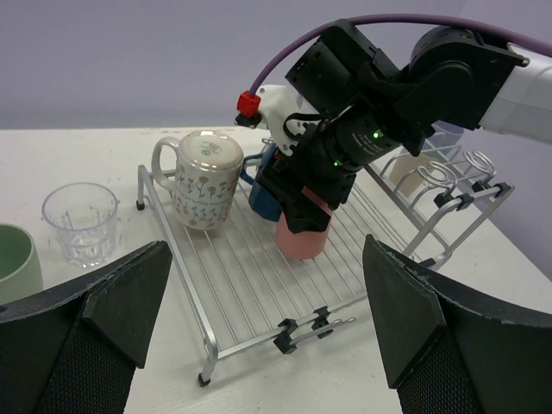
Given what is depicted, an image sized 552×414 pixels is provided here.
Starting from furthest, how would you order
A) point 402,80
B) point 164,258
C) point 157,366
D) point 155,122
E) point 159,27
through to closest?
1. point 155,122
2. point 159,27
3. point 157,366
4. point 402,80
5. point 164,258

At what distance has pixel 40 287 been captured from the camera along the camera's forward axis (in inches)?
14.88

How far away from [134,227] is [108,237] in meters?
0.079

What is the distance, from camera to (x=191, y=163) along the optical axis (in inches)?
16.35

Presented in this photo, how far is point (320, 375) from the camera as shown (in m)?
0.440

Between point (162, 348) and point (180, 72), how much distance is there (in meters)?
0.526

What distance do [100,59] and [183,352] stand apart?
1.732ft

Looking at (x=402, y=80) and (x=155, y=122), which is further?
(x=155, y=122)

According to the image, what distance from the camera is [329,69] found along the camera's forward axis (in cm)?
27.5

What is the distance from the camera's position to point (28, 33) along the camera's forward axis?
534 millimetres

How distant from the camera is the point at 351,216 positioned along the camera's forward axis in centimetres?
66.6

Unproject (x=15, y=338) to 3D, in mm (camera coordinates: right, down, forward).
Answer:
(-51, 25, 64)

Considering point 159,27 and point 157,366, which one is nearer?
point 157,366

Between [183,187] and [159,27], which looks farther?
[159,27]

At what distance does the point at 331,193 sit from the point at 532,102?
191mm

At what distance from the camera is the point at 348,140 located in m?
0.309

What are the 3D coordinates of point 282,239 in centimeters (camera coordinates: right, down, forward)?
(0.2, 4.4, 50.4)

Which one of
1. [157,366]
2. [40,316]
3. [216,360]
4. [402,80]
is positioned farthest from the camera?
[157,366]

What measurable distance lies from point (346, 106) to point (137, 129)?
1.736 ft

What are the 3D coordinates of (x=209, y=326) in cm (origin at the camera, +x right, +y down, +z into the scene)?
(-7.4, 12.0, 34.5)

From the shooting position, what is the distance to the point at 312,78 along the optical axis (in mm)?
282

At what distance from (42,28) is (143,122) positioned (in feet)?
0.755

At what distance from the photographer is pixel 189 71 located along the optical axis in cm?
68.3
